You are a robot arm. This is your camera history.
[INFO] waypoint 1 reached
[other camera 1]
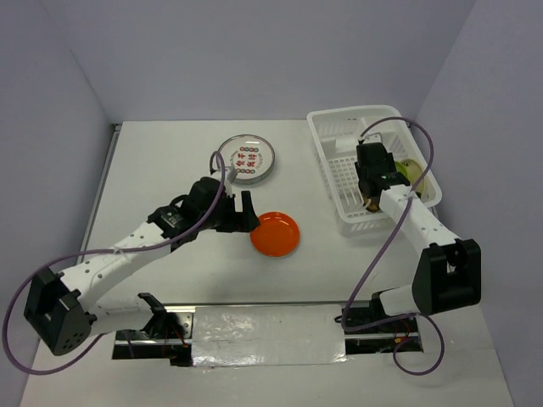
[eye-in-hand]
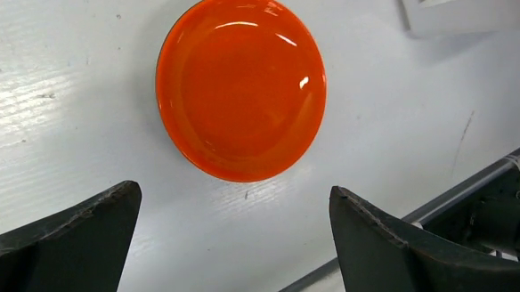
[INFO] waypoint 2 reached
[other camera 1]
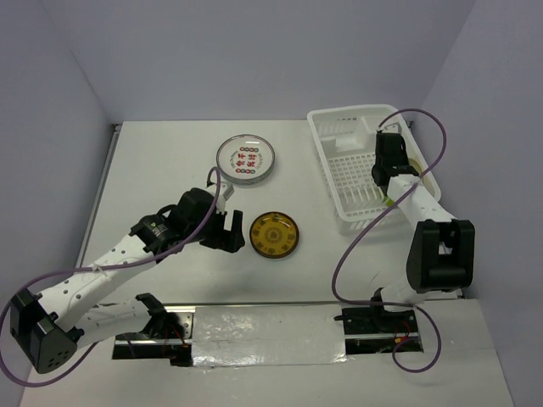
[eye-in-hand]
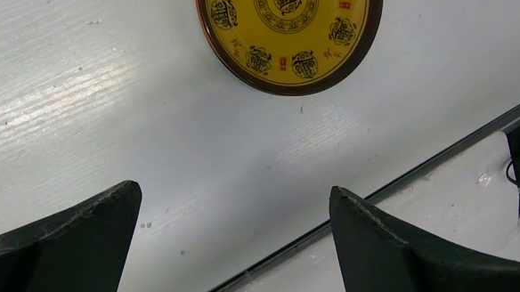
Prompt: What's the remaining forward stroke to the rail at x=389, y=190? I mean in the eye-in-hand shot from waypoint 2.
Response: 111mm

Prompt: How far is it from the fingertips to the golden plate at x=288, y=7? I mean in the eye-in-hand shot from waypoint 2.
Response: 182mm

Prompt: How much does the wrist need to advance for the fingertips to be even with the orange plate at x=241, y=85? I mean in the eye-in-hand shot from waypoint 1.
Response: 147mm

